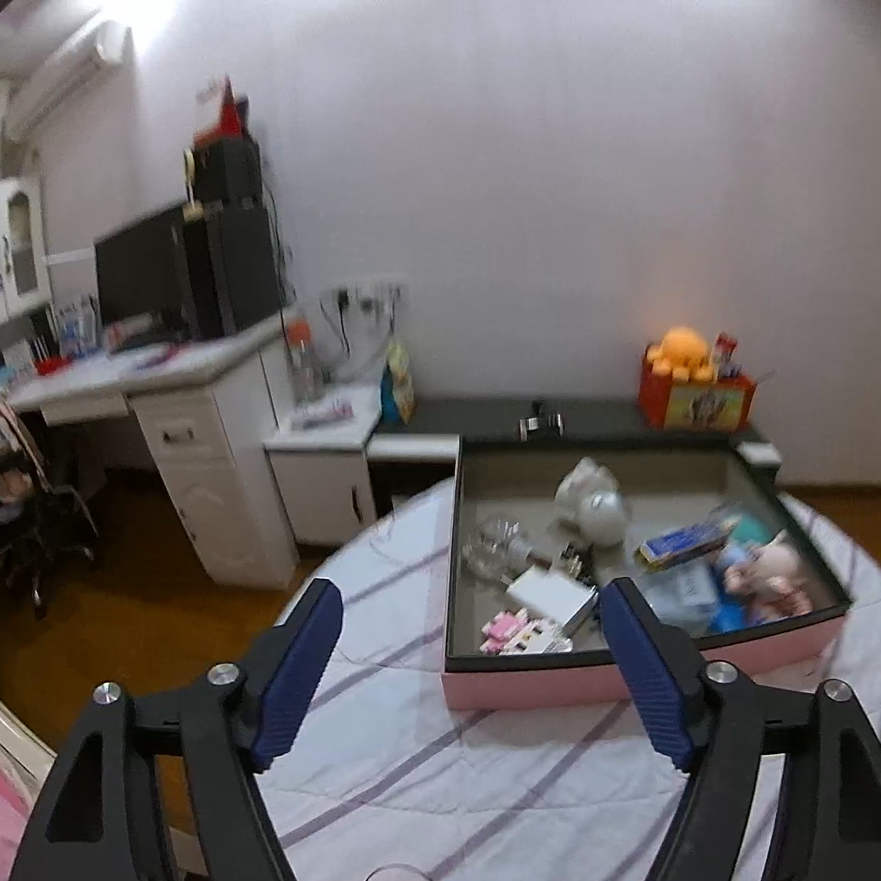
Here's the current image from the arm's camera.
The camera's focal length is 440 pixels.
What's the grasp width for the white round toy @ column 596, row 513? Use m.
Close to 0.043 m.
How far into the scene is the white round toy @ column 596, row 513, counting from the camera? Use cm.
33.3 cm, roughly.
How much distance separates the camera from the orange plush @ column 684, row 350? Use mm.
1085 mm or so.
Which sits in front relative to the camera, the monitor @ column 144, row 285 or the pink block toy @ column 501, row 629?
The pink block toy is closer.
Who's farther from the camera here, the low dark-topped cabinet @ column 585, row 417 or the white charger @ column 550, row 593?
Looks like the low dark-topped cabinet.
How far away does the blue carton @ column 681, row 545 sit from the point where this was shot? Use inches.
About 11.2 in.
